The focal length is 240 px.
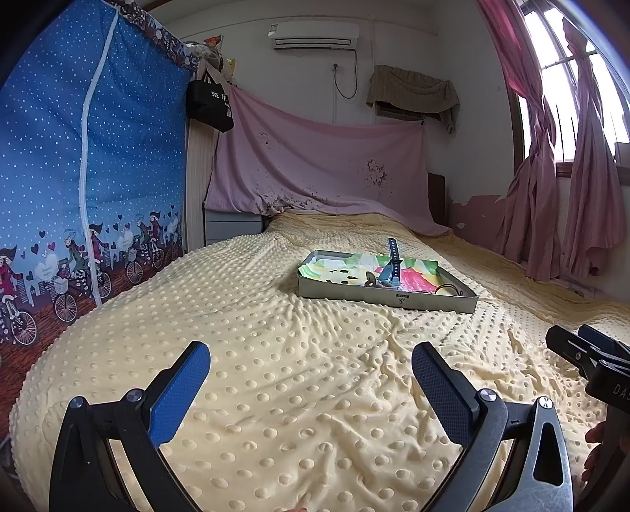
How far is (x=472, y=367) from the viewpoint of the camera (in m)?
0.222

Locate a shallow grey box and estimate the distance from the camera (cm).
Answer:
(386,296), 38.9 cm

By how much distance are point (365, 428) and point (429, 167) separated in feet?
6.944

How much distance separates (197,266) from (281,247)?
305 millimetres

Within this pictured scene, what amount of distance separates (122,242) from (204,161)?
3.136 feet

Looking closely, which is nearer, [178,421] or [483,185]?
[178,421]

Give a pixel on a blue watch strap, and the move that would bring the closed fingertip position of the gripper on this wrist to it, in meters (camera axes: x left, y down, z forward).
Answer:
(392, 260), offset (-0.151, -0.060, 0.302)

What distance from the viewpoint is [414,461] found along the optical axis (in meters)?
0.135

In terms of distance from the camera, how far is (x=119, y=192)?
0.656 m

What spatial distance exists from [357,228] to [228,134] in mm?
1210

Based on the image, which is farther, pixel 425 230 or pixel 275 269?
pixel 425 230

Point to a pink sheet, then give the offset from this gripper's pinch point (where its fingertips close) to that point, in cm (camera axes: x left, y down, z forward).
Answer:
[323, 169], offset (-9.3, -83.8, 160.7)

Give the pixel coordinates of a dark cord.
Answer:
(446, 288)

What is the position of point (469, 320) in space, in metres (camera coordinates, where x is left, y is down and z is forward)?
(-0.262, 0.076, 0.338)

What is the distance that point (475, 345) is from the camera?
0.267 meters

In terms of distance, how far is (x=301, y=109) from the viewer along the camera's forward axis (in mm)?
1675

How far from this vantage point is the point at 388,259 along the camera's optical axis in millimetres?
613

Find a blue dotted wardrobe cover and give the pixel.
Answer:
(78,177)

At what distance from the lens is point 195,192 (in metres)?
1.373

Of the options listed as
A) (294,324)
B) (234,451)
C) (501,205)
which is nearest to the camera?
(234,451)

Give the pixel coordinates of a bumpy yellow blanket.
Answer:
[275,354]

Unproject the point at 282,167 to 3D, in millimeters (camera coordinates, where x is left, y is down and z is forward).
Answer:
(208, -768, 1626)

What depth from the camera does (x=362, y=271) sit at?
57.6 centimetres
